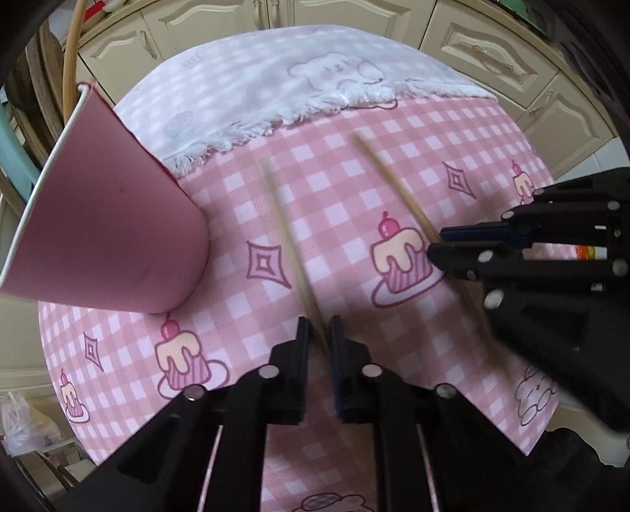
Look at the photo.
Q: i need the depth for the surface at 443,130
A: 0.157 meters, roughly.
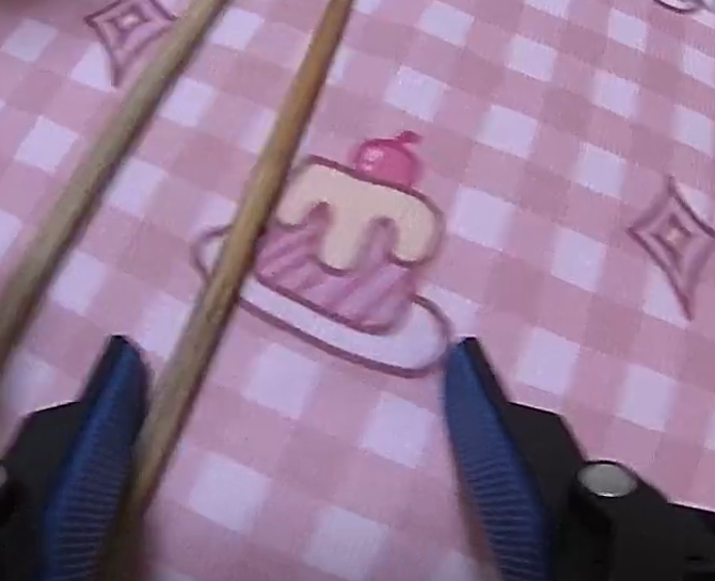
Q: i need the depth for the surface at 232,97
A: 0.145 meters, roughly.
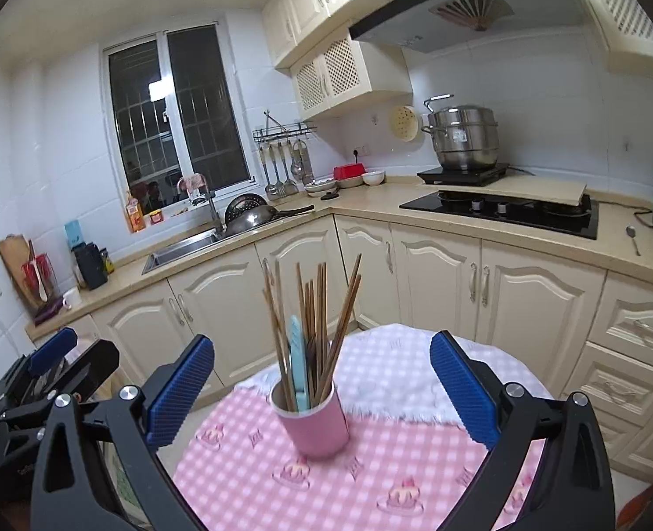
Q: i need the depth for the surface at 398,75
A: 1.151 meters, roughly.
